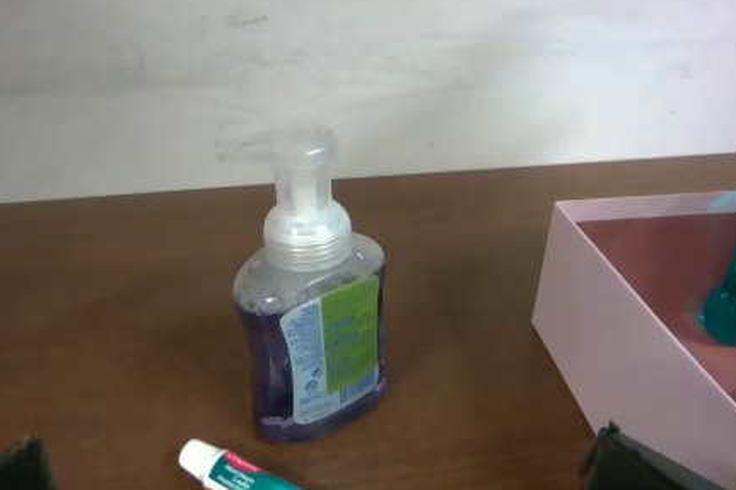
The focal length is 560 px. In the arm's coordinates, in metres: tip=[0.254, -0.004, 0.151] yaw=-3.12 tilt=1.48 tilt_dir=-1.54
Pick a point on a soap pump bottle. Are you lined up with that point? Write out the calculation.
Soap pump bottle: pixel (311, 279)
Where the gripper would land if it went straight down: below the image
Error right in the image ≈ -0.010 m
Error up in the image ≈ 0.151 m
Image right, in the arm's axes = (cos(yaw), sin(yaw)) = (cos(-3.12), sin(-3.12)) = (-1.000, -0.022)
Image up, in the arm's axes = (-sin(yaw), cos(yaw)) = (0.022, -1.000)
Move = error right · image right + error up · image up = -0.010 · (-1.000, -0.022) + 0.151 · (0.022, -1.000) = (0.013, -0.151) m
Target = tip + move = (0.254, -0.004) + (0.013, -0.151) = (0.267, -0.155) m
Length of the move = √(0.013² + (-0.151)²) = 0.152 m
Lined up (within 0.02 m)? 0.152 ≥ 0.02, so no
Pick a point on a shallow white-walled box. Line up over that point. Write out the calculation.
Shallow white-walled box: pixel (687, 390)
Where the gripper would land if it went straight down: below the image
Error right in the image ≈ 0.138 m
Error up in the image ≈ 0.097 m
Image right, in the arm's axes = (cos(yaw), sin(yaw)) = (cos(-3.12), sin(-3.12)) = (-1.000, -0.022)
Image up, in the arm's axes = (-sin(yaw), cos(yaw)) = (0.022, -1.000)
Move = error right · image right + error up · image up = 0.138 · (-1.000, -0.022) + 0.097 · (0.022, -1.000) = (-0.136, -0.100) m
Target = tip + move = (0.254, -0.004) + (-0.136, -0.100) = (0.118, -0.104) m
Length of the move = √((-0.136)² + (-0.100)²) = 0.169 m
Lined up to begin with (within 0.02 m)? 0.169 ≥ 0.02, so no
